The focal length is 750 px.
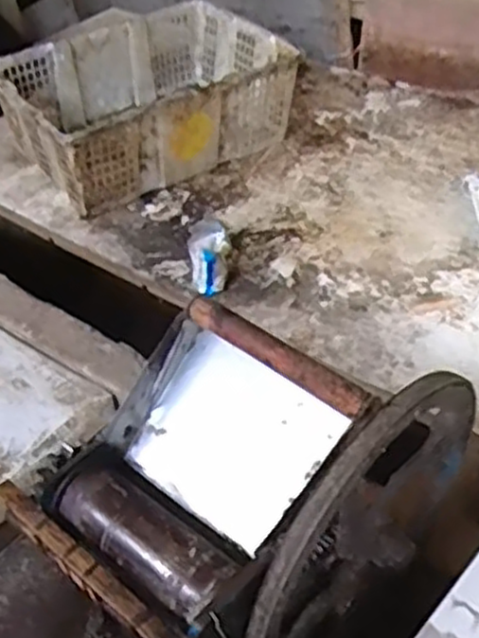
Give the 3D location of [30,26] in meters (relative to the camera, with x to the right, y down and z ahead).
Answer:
(-0.573, -0.795, 2.067)

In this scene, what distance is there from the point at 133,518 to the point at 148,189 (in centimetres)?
84.4

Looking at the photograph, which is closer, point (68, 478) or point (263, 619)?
point (263, 619)

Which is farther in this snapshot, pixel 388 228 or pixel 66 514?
pixel 388 228

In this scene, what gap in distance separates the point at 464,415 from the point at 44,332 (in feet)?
2.280

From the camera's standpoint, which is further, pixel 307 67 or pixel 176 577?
pixel 307 67

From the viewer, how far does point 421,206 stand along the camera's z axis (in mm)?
1266

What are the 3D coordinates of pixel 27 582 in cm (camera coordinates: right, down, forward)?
(-22.3, 27.9, 76.3)

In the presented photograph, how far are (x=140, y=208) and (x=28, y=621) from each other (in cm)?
74.6

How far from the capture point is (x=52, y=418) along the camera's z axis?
96.2 cm

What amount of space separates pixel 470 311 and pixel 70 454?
25.92 inches

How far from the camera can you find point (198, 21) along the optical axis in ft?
5.045

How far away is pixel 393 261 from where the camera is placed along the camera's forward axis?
3.819 feet

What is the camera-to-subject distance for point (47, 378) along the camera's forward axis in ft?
3.371

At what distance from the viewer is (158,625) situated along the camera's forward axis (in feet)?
1.634

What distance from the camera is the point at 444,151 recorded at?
138.8 cm

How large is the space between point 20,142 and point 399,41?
0.782 m

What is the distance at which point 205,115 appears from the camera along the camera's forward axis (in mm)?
1263

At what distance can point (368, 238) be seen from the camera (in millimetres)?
1212

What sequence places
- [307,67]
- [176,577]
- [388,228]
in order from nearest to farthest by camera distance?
[176,577] < [388,228] < [307,67]

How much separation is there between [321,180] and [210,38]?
0.442m

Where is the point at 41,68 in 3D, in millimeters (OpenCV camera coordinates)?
(-370, -463, 1403)

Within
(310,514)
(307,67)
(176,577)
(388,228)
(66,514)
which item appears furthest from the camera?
(307,67)
